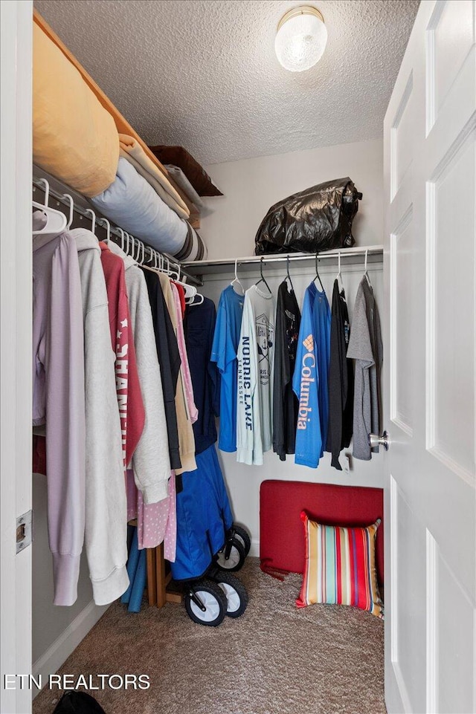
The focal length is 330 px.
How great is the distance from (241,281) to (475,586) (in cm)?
177

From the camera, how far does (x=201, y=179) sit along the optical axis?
1784 millimetres

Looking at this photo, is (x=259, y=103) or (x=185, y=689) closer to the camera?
(x=185, y=689)

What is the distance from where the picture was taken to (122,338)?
953 mm

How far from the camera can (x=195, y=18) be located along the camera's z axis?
3.66 feet

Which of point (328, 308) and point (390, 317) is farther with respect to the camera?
point (328, 308)

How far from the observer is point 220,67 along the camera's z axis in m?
1.32

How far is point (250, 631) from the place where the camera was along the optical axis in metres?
1.47

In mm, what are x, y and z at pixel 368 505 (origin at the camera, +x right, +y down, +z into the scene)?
(711, 810, 1804)

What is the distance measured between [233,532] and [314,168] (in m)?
2.19

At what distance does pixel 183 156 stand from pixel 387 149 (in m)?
0.96

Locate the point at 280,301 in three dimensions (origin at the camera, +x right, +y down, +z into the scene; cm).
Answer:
(21, -28, 167)

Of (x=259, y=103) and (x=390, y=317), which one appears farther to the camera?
(x=259, y=103)

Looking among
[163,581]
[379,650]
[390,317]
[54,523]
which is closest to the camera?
[54,523]

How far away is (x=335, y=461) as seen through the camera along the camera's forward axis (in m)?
1.51

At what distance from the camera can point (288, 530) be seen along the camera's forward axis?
1.88 m

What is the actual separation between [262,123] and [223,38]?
52 centimetres

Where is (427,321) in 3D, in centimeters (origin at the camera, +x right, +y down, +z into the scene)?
(43, -8, 75)

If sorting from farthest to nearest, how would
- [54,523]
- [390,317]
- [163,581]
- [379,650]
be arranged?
1. [163,581]
2. [379,650]
3. [390,317]
4. [54,523]

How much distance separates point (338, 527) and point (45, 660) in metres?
1.37

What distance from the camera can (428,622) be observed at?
2.39ft

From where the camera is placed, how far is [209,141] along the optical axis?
182 cm

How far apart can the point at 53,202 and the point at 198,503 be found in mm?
1510
